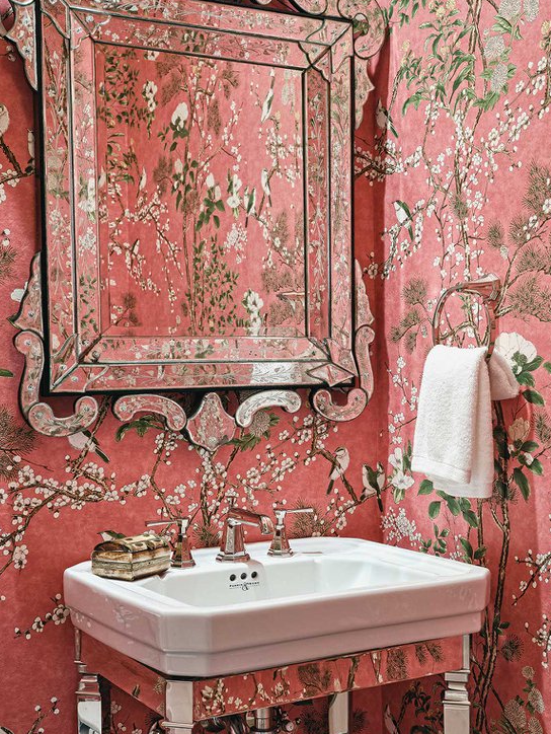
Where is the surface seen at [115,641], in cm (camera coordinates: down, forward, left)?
(46, 175, 27)

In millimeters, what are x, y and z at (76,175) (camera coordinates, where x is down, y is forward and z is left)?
(-340, 1963, 356)

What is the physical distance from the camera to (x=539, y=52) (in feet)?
6.10

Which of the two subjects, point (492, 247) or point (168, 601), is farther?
point (492, 247)

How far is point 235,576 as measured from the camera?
1.97 m

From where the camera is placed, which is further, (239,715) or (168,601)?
(239,715)

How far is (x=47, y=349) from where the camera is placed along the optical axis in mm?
1940

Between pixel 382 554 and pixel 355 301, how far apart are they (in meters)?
0.54

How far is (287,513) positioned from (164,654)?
2.19 feet

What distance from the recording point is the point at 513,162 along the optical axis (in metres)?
1.92

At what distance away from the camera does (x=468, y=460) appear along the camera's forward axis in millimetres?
1873

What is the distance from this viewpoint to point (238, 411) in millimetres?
2138

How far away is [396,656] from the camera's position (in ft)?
5.77

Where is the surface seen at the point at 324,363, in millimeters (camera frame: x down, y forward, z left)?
(-6, 2227, -104)

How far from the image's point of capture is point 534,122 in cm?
187

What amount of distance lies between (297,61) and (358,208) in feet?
1.06

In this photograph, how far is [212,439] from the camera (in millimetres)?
2117

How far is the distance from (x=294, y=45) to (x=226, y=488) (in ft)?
2.96

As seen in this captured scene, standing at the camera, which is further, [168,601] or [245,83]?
[245,83]

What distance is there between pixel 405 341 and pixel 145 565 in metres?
0.75

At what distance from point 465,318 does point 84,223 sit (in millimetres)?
740
